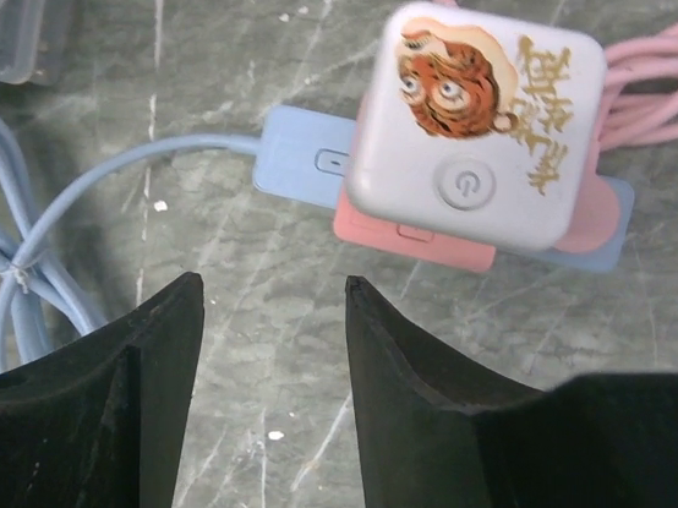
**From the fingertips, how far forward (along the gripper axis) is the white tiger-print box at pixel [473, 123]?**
2.1 centimetres

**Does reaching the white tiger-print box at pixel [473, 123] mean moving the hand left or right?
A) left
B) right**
B

